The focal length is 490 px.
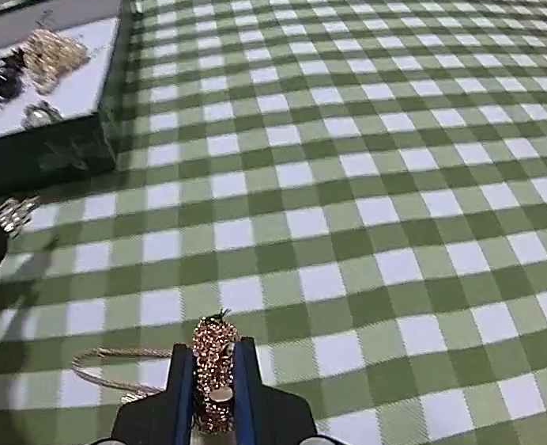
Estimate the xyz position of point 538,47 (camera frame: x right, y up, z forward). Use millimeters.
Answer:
(192, 124, 292)

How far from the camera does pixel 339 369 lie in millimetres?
148

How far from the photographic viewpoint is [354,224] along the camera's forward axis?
0.621 ft

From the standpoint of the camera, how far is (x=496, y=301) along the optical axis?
0.16m

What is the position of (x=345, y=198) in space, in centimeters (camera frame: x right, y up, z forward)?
(3.0, 1.0, 19.9)

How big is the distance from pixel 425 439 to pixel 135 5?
0.37 m

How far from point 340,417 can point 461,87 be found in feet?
0.65

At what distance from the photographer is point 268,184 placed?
0.21 metres

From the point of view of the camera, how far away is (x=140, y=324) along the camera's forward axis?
0.536 feet

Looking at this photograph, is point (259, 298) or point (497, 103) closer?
point (259, 298)

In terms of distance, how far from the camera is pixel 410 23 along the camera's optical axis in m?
0.31

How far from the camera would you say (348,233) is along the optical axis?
187mm

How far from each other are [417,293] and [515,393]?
0.165 ft

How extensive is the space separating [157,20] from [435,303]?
0.963 ft

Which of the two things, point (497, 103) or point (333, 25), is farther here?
point (333, 25)

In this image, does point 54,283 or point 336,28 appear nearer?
point 54,283

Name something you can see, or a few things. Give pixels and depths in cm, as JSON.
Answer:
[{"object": "tray", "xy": [74, 152], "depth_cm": 20.7}, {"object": "gold sparkly pendant", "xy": [213, 378], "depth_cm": 12.2}]

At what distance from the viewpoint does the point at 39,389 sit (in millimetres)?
146
